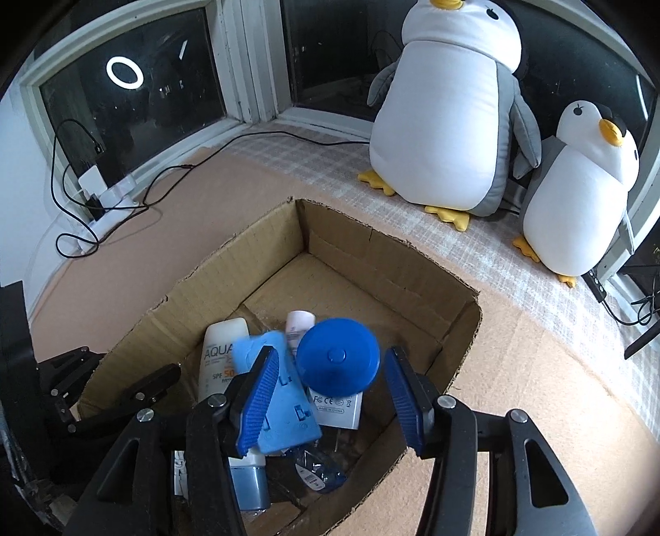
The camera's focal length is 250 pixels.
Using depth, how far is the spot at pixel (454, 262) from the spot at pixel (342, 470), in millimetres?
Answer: Around 211 millimetres
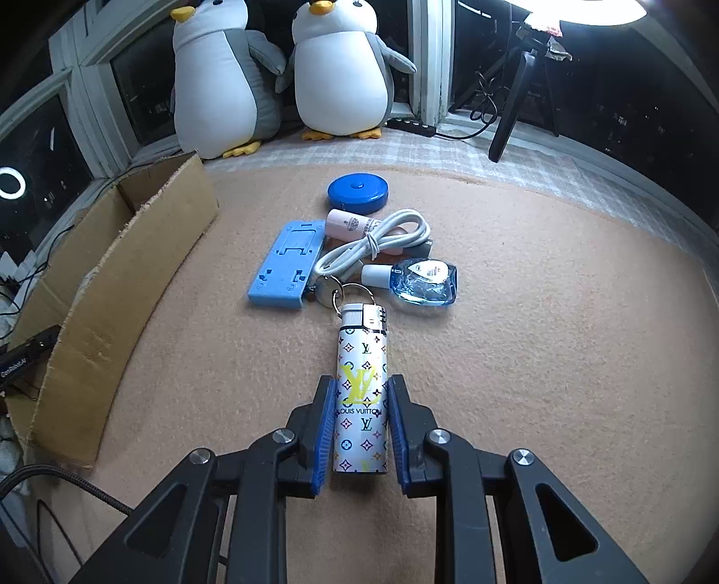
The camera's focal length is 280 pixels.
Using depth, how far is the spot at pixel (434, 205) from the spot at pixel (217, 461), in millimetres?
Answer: Around 221 millimetres
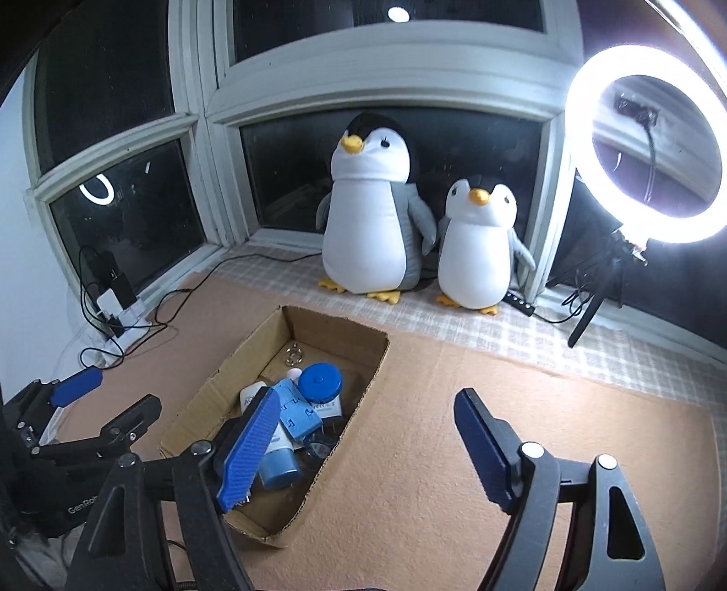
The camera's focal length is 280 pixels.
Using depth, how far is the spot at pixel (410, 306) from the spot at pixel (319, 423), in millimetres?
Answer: Around 259 millimetres
